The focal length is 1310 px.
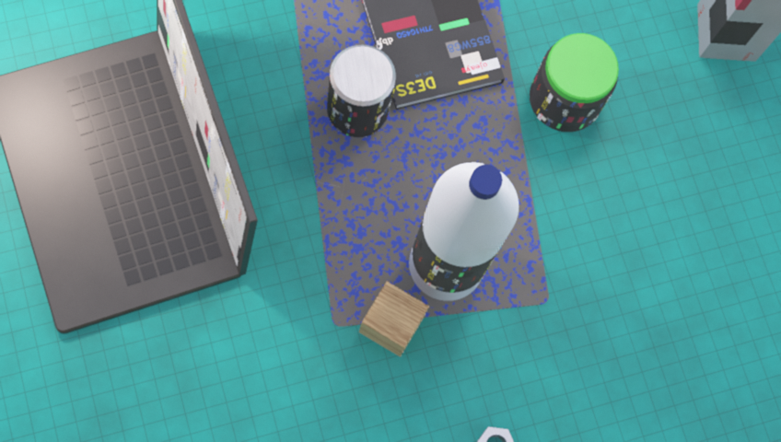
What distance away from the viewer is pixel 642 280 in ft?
5.042

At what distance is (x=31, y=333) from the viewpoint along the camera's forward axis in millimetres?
1461

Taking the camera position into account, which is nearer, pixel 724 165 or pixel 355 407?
pixel 355 407

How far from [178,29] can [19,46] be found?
0.881 feet

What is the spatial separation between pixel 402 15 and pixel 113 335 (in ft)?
1.691

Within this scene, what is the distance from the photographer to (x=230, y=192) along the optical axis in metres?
1.369

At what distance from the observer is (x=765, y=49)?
159.5 cm

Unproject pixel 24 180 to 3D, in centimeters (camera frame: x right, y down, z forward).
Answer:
(-42.0, -4.7, 149.9)

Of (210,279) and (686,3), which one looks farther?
(686,3)

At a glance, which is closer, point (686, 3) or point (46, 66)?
point (46, 66)

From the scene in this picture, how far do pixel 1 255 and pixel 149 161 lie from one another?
0.649 feet

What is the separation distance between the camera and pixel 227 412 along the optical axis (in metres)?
1.454

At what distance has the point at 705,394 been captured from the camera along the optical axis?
1.503m

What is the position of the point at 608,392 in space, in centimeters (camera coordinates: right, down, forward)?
(24.9, 19.6, 149.5)

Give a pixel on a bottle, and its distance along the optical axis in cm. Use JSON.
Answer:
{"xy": [462, 230], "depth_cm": 127.4}

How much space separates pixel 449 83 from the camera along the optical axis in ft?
5.155

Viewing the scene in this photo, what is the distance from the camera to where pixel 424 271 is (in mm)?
1443

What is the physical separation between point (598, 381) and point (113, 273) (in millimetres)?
565

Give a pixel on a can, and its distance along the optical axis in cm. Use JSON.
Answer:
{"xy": [360, 90], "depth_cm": 145.7}
